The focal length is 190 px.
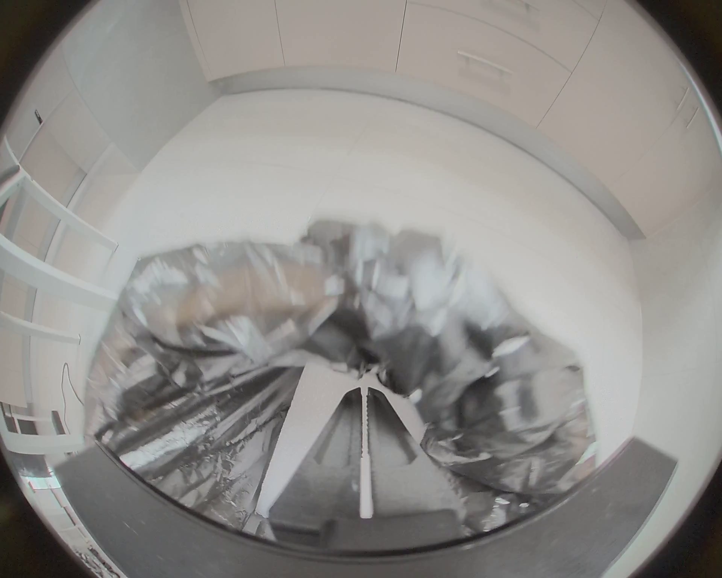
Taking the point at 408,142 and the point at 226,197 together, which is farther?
the point at 408,142

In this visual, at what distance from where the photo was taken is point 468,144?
43.6 centimetres

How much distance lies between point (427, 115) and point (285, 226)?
1.887ft

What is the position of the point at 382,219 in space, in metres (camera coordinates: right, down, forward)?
(0.039, -0.125, 0.340)

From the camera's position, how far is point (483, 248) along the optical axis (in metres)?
0.34

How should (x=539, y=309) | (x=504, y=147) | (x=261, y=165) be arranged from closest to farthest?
1. (x=539, y=309)
2. (x=261, y=165)
3. (x=504, y=147)

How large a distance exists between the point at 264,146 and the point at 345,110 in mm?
267

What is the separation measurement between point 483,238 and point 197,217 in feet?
1.98

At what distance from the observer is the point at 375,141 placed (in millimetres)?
411

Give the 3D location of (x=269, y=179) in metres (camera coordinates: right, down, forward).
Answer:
(-0.197, -0.236, 0.364)

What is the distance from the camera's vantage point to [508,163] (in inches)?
16.86

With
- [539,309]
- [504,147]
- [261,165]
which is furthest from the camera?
[504,147]

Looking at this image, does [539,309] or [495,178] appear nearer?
[539,309]

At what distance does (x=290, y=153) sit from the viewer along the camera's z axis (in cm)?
39.0

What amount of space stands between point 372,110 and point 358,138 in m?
0.17

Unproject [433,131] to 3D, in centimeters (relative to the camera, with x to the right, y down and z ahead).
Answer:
(20.5, -44.9, 44.2)

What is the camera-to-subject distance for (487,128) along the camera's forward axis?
0.46 m

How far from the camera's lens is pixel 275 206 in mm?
342

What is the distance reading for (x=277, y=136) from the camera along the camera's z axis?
1.353 ft

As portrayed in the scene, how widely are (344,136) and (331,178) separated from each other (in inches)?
6.45

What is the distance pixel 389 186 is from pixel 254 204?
0.28 meters

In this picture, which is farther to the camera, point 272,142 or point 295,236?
point 272,142

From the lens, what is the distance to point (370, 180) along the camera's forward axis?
368 mm
